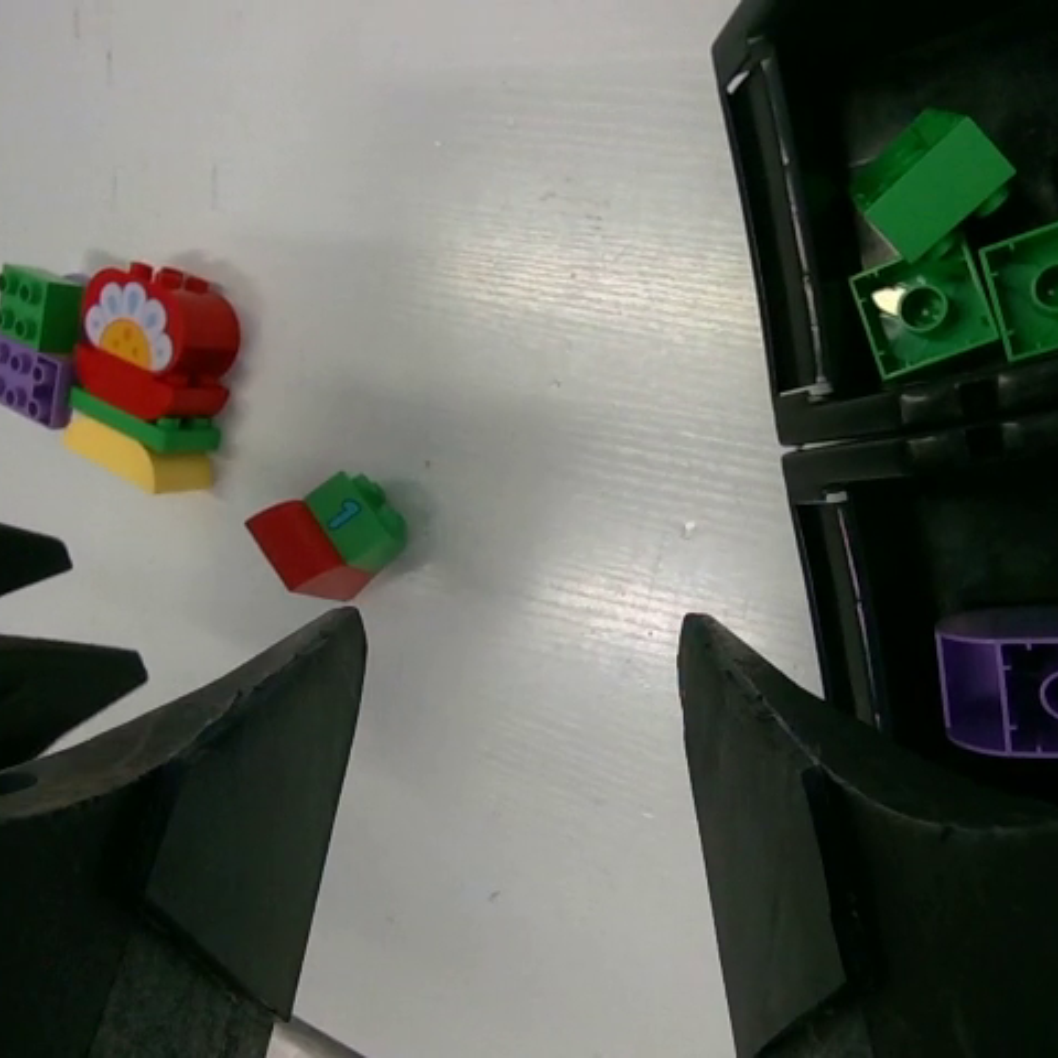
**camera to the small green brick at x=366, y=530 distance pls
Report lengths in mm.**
323 mm

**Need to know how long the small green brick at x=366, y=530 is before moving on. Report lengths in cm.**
3.9 cm

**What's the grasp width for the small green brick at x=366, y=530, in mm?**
25 mm

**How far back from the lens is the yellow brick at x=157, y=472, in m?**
0.370 m

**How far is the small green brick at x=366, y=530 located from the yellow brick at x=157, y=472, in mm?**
114 mm

